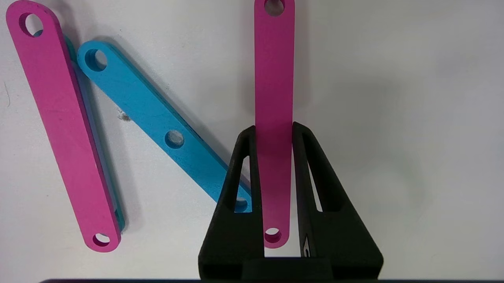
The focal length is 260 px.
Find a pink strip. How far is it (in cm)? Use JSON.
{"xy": [273, 28], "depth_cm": 11.1}
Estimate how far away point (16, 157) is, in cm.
14.0
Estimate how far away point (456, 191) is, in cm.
15.2
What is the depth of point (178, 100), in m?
0.131
